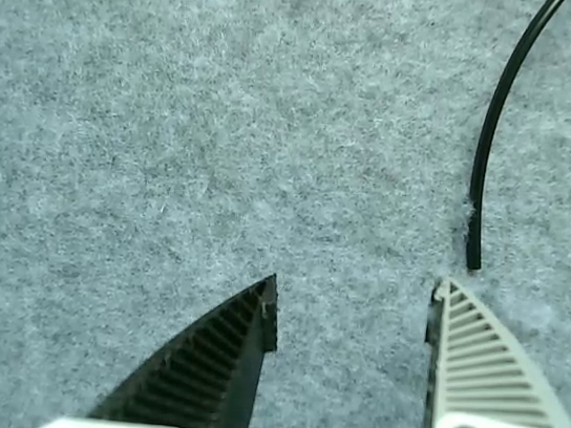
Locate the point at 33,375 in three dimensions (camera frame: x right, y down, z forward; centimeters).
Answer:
(-8.8, 5.6, 16.8)

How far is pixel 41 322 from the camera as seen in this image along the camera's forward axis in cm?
16.8

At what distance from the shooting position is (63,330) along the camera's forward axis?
0.549 feet

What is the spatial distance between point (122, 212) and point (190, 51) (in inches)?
2.40

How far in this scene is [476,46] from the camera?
16.0 centimetres

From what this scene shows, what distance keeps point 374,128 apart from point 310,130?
0.022 m

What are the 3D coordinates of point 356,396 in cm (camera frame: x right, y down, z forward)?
(2.4, 6.1, 15.7)

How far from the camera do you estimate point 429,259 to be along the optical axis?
15.7 centimetres

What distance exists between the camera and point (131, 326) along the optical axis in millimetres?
165

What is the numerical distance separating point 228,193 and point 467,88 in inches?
3.48

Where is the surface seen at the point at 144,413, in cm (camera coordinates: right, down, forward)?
(-2.4, 3.5, 8.2)

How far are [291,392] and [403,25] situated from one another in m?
0.130

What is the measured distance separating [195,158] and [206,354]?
3.26 inches

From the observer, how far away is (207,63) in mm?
168

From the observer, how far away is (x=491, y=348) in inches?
3.85

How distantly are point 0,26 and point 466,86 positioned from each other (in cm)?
16.7

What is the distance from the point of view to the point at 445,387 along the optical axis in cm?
8.8

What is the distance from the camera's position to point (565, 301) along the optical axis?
0.153m
